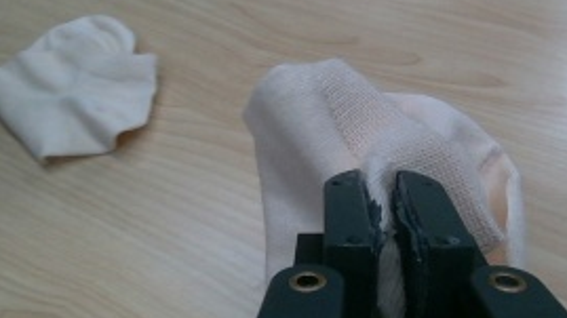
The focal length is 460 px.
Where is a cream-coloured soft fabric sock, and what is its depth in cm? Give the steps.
Position in the image: (68, 95)
Endpoints: (10, 132), (136, 55)
Apparent size = sqrt((136 - 10)^2 + (132 - 55)^2) = 148 px
True size ≈ 7.9 cm
Distance from the camera = focal length * true size / apparent size = 460 * 7.9 / 148 = 24.6 cm
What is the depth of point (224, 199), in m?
0.218
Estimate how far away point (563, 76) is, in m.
0.249
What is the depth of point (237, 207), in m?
0.214
